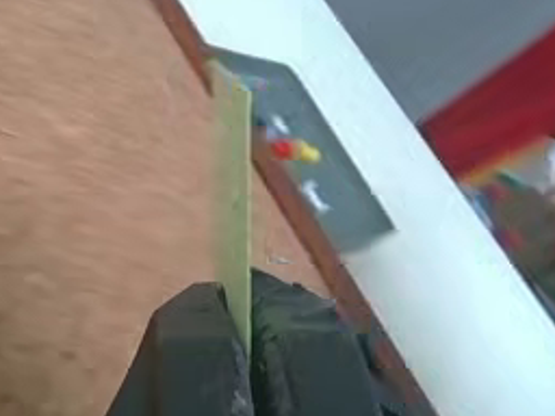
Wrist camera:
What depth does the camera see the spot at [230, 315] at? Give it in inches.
About 3.3 inches from the camera.
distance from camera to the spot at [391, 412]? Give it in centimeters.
Approximately 7.2 centimeters.
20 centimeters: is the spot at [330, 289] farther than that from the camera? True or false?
true
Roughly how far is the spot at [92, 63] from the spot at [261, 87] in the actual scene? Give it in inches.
They're about 6.4 inches apart.
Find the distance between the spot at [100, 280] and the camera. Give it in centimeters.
Estimated at 17.9 centimeters.
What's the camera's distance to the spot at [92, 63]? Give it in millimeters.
That's 240 millimeters.
